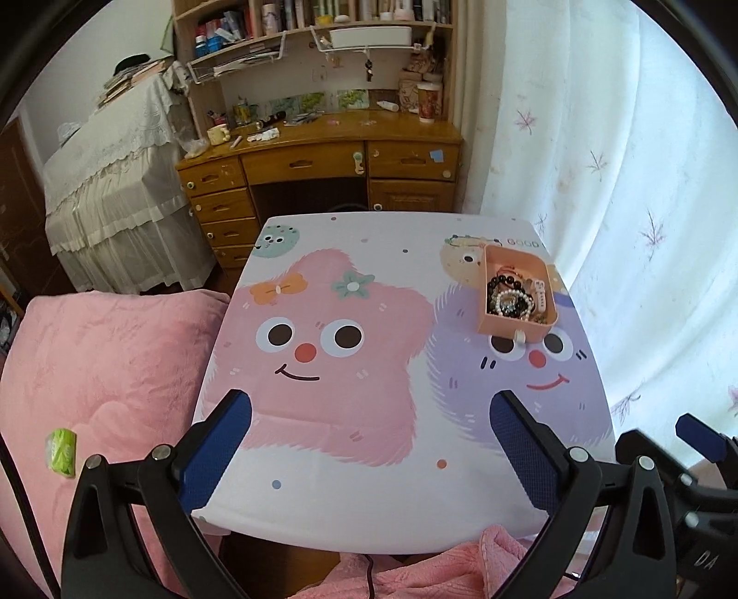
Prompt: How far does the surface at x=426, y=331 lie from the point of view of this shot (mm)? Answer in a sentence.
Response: The camera is 440 mm from the surface at x=426, y=331.

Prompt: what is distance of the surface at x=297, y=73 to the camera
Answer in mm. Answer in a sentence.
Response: I'd say 1019 mm.

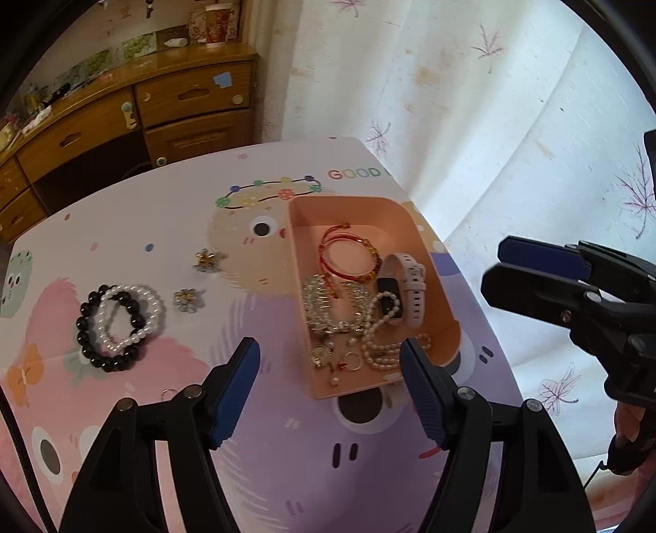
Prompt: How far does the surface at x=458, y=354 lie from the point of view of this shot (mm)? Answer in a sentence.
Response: The camera is 234 mm from the surface at x=458, y=354.

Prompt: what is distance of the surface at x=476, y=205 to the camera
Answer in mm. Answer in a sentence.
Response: I'd say 233 mm.

